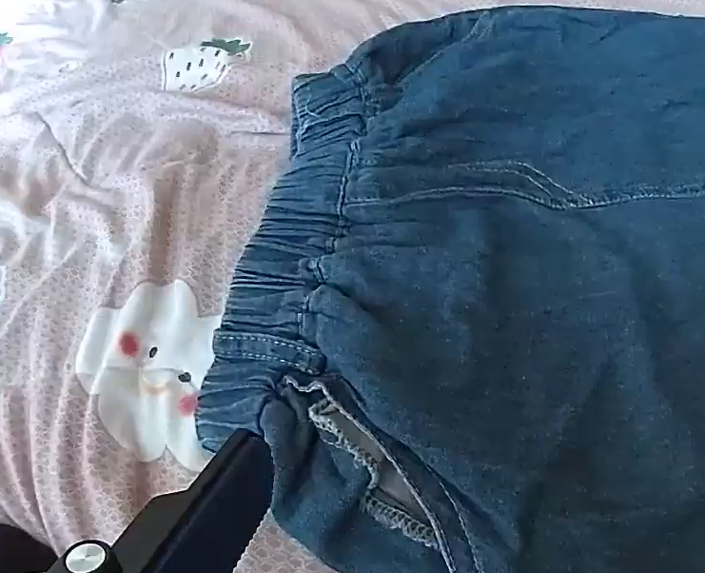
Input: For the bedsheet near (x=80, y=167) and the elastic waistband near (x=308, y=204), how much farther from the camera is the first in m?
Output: 0.089
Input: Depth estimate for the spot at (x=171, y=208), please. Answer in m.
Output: 0.277
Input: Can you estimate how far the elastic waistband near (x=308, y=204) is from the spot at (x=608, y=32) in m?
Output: 0.229
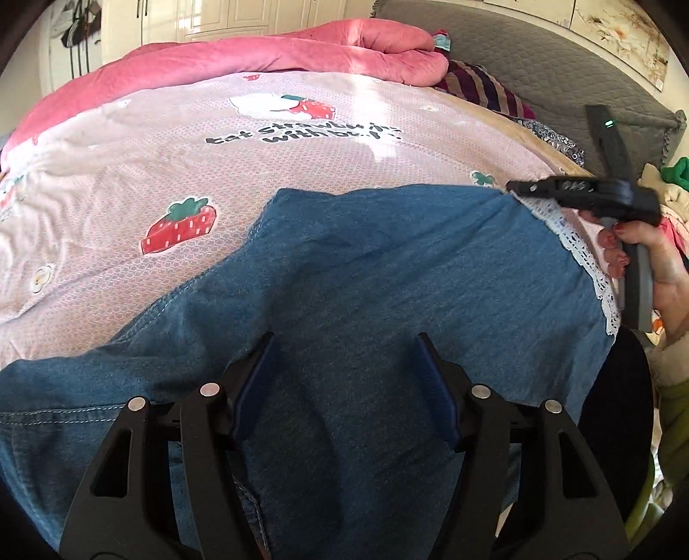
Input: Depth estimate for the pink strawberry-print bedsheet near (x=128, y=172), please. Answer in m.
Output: 0.189
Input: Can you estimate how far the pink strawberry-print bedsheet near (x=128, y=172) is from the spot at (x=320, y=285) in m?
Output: 0.244
